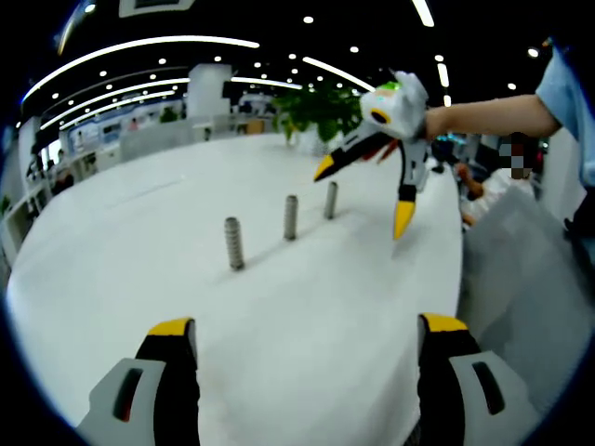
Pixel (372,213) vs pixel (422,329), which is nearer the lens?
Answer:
Pixel (422,329)
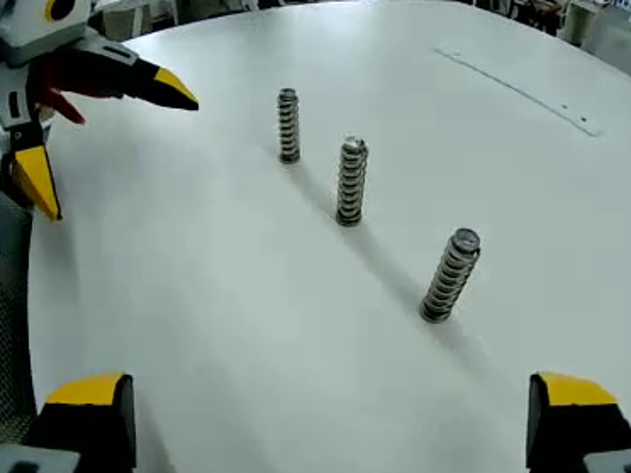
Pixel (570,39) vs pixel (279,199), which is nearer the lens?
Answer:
Pixel (279,199)
